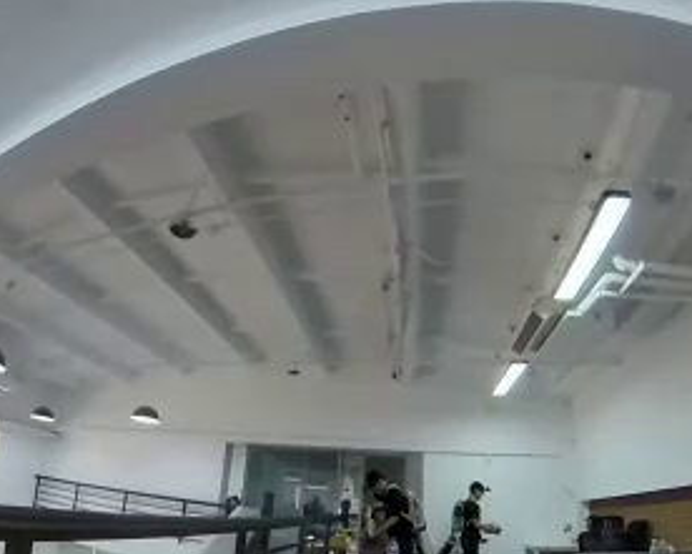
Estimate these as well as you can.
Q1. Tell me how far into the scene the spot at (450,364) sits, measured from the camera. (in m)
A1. About 5.71 meters

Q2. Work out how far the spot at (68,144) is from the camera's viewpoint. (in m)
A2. About 1.10 meters

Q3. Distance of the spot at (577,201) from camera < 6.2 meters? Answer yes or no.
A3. Yes

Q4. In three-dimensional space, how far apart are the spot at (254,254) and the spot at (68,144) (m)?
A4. About 3.00 meters

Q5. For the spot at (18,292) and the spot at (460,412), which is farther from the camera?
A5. The spot at (460,412)

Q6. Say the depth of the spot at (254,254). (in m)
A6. About 4.09 meters

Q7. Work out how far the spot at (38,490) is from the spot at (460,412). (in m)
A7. About 7.32 meters

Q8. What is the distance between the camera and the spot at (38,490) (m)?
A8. About 4.47 meters

